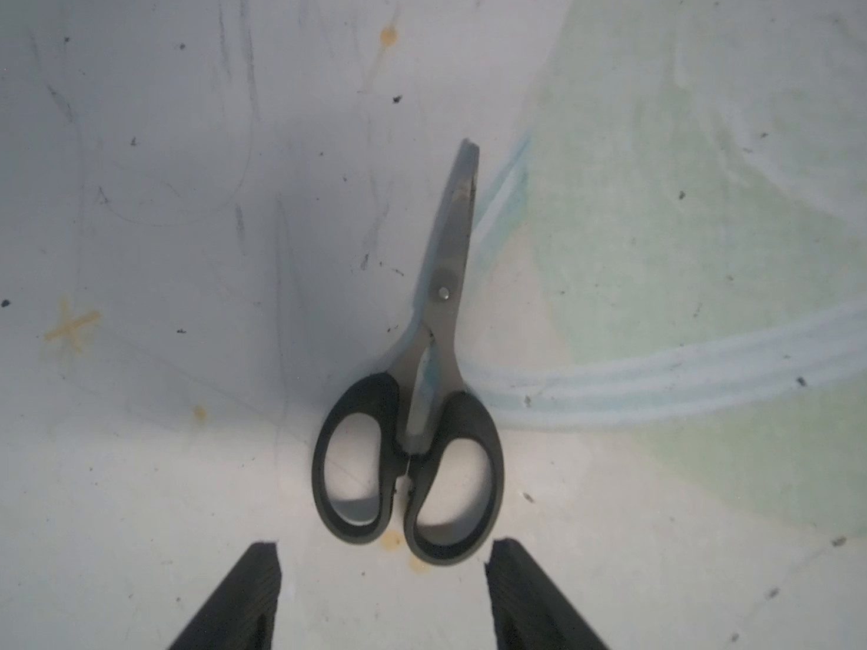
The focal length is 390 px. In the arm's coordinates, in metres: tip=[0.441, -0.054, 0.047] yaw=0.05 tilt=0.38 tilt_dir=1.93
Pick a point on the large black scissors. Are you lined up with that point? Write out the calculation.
Large black scissors: pixel (413, 447)
Where the gripper would land: (396, 476)
Gap right in the picture ≈ 0.005 m
Gap up in the picture ≈ 0.009 m
Picture right, in the arm's axes = (cos(yaw), sin(yaw)) = (cos(0.05), sin(0.05)) = (0.999, 0.050)
Picture up, in the arm's axes = (-sin(yaw), cos(yaw)) = (-0.050, 0.999)
Move = gap right × picture right + gap up × picture up = 0.005 × (0.999, 0.050) + 0.009 × (-0.050, 0.999) = (0.005, 0.009) m
Target = tip + move = (0.441, -0.054) + (0.005, 0.009) = (0.446, -0.045) m
Distance to move = √(0.005² + 0.009²) = 0.010 m
Lined up (within 0.02 m)? 0.010 < 0.02, so yes
